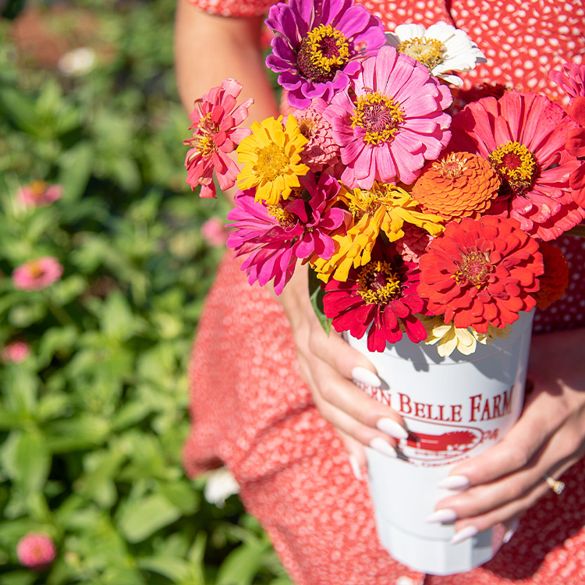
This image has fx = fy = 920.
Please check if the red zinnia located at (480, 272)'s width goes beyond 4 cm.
yes

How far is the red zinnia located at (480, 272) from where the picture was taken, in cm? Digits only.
46.9

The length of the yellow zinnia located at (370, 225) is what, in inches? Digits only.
2.4

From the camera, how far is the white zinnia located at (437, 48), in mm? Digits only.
510

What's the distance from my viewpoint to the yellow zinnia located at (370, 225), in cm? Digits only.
47.2

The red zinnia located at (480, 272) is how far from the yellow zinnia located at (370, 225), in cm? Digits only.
6.1

